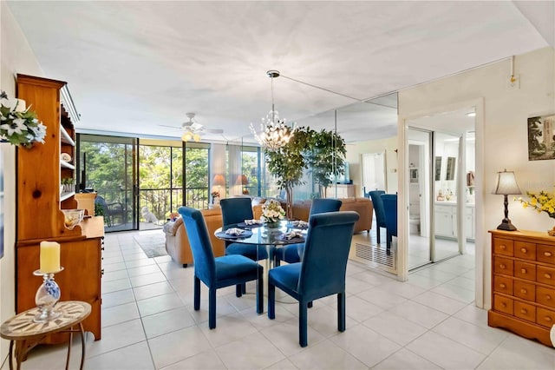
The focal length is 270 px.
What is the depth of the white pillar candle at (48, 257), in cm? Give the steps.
Opposite edges: (50, 241), (49, 273)
Real span: about 18.6 cm
Span in the image = sqrt((50 - 49)^2 + (273 - 241)^2) = 32 px
Depth = focal length * real span / span in the image = 270 * 18.6 / 32 = 156.9 cm
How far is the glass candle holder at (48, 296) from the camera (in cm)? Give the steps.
Opposite edges: (38, 270), (39, 322)
Real span: about 29.5 cm
Span in the image = sqrt((39 - 38)^2 + (322 - 270)^2) = 52 px
Depth = focal length * real span / span in the image = 270 * 29.5 / 52 = 153.2 cm
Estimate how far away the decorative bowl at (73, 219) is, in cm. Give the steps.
Opposite edges: (61, 211), (84, 211)
Real span: about 20.7 cm
Span in the image = 84 - 61 = 23 px
Depth = focal length * real span / span in the image = 270 * 20.7 / 23 = 243.0 cm
